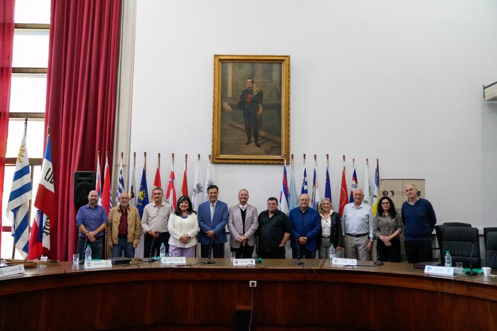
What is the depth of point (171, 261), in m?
3.912
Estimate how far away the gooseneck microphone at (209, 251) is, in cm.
396.7
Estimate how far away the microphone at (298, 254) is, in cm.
396.1
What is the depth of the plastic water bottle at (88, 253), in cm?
378.3
